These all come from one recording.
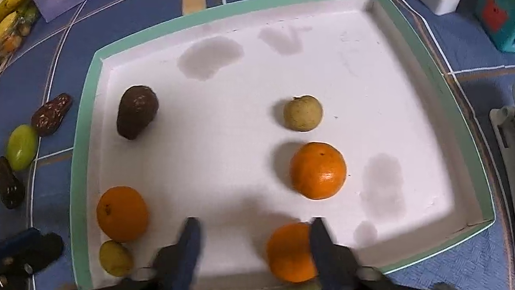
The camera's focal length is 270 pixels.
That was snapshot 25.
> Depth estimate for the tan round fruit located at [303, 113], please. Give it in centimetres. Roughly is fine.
17
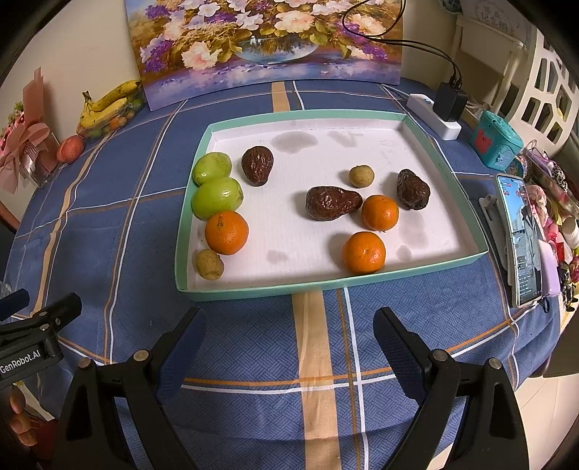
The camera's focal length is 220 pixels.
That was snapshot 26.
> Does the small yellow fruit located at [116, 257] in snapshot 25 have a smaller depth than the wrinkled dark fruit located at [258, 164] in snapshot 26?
yes
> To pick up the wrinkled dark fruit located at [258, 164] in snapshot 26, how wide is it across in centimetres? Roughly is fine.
4
